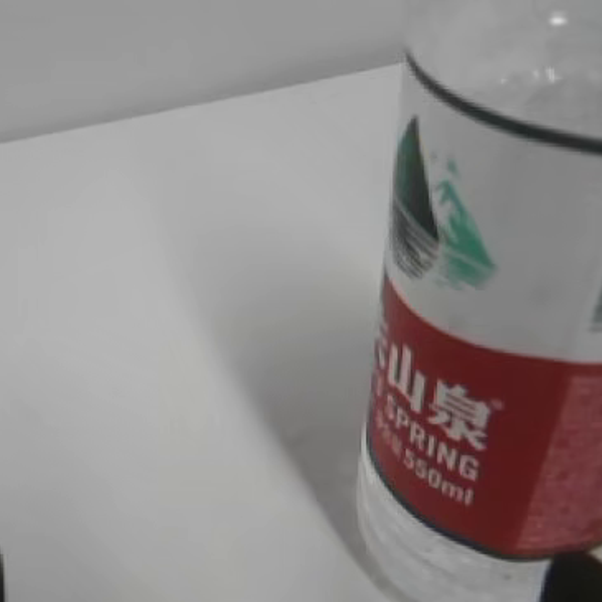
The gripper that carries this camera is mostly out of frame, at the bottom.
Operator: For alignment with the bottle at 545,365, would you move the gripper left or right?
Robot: I'd say right.
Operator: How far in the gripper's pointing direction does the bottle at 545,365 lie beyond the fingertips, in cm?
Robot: Looks like 1.6 centimetres.
